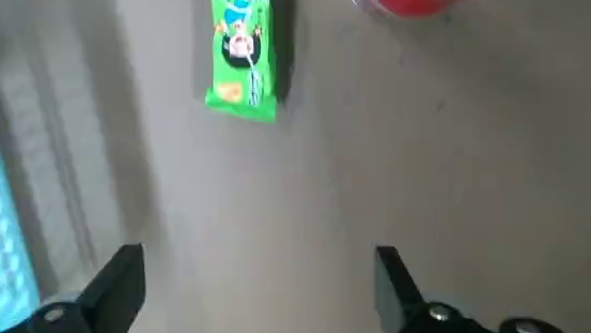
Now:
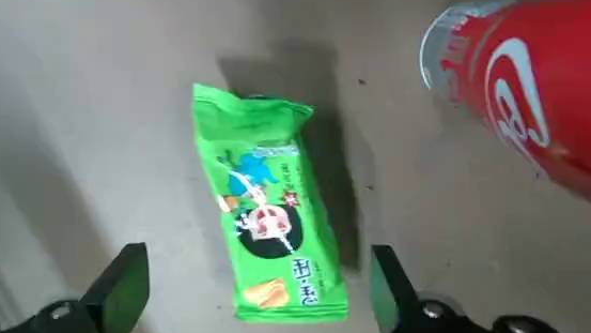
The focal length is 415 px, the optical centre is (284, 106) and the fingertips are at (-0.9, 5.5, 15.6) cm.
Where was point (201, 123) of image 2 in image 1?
out of view
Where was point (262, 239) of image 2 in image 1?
[235, 56]
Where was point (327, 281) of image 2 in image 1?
[266, 90]
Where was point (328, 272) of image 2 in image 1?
[268, 84]
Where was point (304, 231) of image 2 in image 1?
[261, 53]
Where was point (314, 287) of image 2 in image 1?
[258, 92]
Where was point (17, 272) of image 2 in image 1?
[58, 60]
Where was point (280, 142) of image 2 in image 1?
out of view
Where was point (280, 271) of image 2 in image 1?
[241, 78]
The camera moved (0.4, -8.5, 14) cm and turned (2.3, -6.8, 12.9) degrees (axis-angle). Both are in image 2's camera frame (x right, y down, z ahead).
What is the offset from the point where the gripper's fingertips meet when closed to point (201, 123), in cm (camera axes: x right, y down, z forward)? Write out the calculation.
Same point in image 1: out of view, so can't triangulate
Estimated depth ≈ 18.4 cm
Right of the camera = (x - centre x) · depth / focal length = (201 - 284) · 18.4 / 415 = -3.7 cm
Down from the camera = (y - centre y) · depth / focal length = (123 - 106) · 18.4 / 415 = 0.8 cm
From the fingertips = (right, down, depth) - fingertips = (-3.7, 0.8, 18.4) - (-0.9, 5.5, 15.6) = (-2.8, -4.7, 2.8) cm
Between the fingers? no
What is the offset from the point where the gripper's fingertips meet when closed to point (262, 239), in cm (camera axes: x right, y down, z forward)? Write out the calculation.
Same point in image 1: (235, 56)
Lens distortion: small
With the camera's turn undone = (235, 56) rotated by (-2.3, 6.8, -12.9) degrees = (276, 80)
Disparity in y = 80 - 239 = -159 px
Pixels from centre = 80 - 106 = -26 px
Depth = (focal length · move down - pixels from centre · move ahead) / disparity = (415 · (-8.5) - (-26) · 14) / (-159) = (-3527.5 - (-364)) / (-159) = -3163.5 / (-159) = 19.9 cm
Right of the camera = (x - centre x) · depth / focal length = (262 - 284) · 19.9 / 415 = -1.1 cm
Down from the camera = (y - centre y) · depth / focal length = (239 - 106) · 19.9 / 415 = 6.4 cm
From the fingertips = (right, down, depth) - fingertips = (-1.1, 6.4, 19.9) - (-0.9, 5.5, 15.6) = (-0.2, 0.9, 4.3) cm
Between the fingers? no
